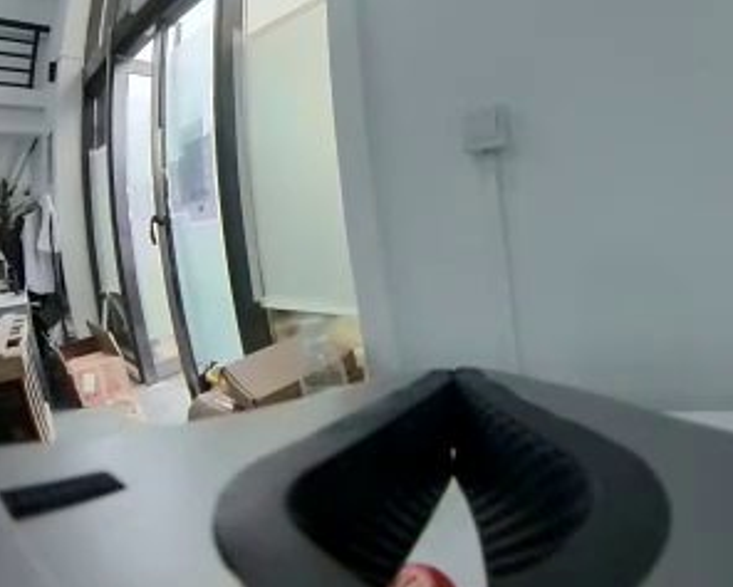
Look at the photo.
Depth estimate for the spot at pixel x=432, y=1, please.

607 millimetres

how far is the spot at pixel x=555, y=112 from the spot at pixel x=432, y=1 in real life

367 millimetres

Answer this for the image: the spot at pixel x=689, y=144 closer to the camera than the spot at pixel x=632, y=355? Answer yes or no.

Yes

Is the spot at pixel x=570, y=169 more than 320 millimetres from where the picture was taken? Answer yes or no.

Yes

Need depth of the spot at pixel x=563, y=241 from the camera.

599 millimetres

